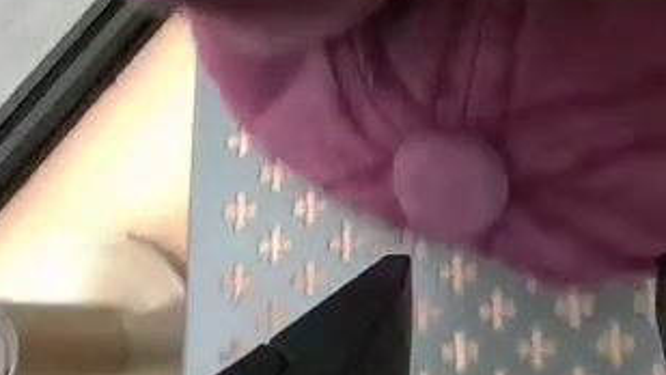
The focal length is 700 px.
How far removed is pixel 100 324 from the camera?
27.4cm

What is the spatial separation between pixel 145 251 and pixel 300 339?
232 millimetres

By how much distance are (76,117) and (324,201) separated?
0.218 meters

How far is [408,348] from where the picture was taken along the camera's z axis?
98 mm

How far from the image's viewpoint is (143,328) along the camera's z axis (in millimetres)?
286

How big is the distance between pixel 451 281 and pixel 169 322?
177 mm

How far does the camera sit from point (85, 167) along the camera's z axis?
1.059 ft

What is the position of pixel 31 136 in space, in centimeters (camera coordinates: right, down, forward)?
(-12.7, -2.3, 32.8)

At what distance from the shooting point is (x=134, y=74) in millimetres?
325

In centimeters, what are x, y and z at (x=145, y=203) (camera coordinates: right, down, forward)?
(-7.5, 0.6, 31.0)

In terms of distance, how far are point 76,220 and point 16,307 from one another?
0.082 metres

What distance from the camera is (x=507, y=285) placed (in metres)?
0.130

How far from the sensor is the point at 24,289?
0.317 m

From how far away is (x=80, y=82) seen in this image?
329 millimetres

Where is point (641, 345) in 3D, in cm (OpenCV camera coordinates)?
(5.6, 2.9, 12.0)

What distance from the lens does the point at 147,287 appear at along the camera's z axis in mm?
294

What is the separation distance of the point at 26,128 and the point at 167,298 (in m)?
0.103

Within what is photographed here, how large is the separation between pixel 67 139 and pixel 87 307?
0.085m
